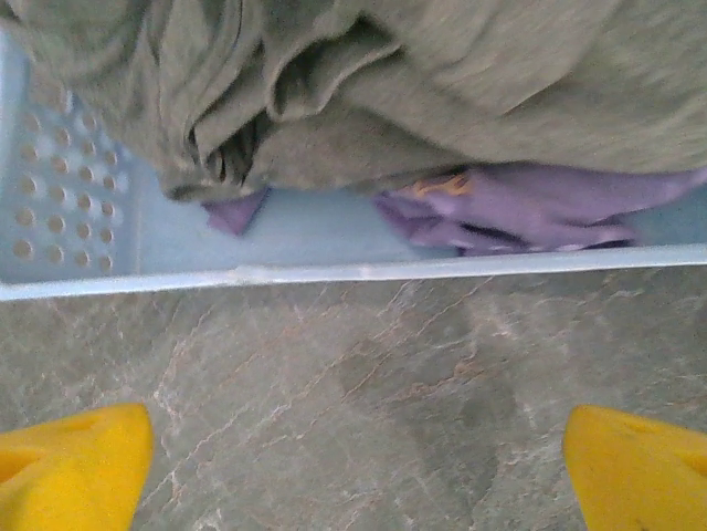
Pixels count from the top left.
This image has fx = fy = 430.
If the robot shifts sideways to the camera's left, does it go toward or away from the olive-grey garment at x=464, y=76?
away from
To centre the olive-grey garment at x=464, y=76 in the next shot, should the wrist yaw left or right?
right
